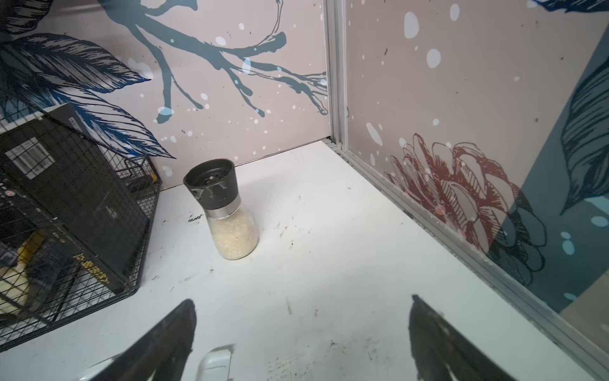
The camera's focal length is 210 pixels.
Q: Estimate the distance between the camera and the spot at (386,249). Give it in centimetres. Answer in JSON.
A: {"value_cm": 30.0}
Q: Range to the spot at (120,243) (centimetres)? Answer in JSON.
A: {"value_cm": 30.3}
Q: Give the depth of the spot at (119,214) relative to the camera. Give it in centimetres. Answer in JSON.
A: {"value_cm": 32.1}
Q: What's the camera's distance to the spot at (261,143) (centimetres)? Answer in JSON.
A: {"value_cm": 57.8}
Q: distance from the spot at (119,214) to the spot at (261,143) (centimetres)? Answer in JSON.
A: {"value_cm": 33.9}
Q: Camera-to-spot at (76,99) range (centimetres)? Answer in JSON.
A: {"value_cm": 40.9}
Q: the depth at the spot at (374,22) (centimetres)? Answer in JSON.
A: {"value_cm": 38.0}
